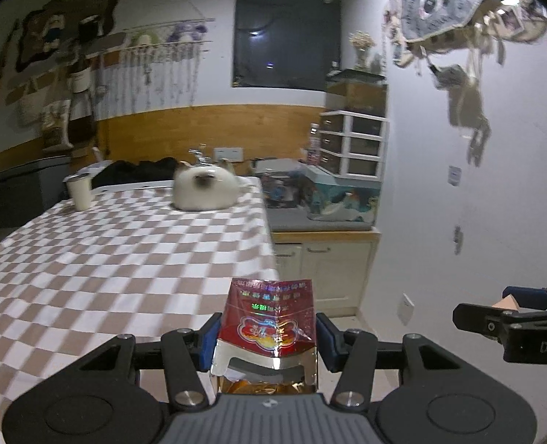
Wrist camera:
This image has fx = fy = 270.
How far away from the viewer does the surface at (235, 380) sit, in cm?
Approximately 10.3 cm.
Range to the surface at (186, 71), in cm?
Approximately 142.7 cm.
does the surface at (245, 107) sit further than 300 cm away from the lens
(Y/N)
N.
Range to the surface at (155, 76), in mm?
Approximately 1405 mm.
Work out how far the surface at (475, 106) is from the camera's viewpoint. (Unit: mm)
Approximately 553 mm.
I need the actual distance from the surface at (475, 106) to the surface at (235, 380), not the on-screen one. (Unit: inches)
Approximately 32.9 in.
